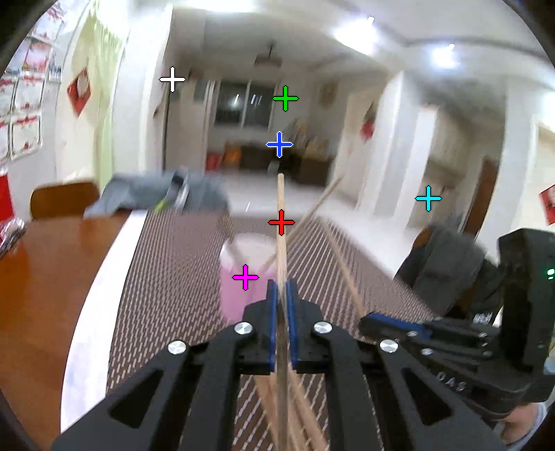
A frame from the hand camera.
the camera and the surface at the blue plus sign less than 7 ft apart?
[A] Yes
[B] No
B
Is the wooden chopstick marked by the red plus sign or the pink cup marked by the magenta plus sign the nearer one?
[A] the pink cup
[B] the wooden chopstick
B
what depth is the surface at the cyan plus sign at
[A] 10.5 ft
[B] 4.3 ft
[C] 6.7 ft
A
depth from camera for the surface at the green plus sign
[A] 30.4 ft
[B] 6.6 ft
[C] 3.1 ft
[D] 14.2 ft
D
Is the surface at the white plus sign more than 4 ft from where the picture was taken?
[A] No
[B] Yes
B
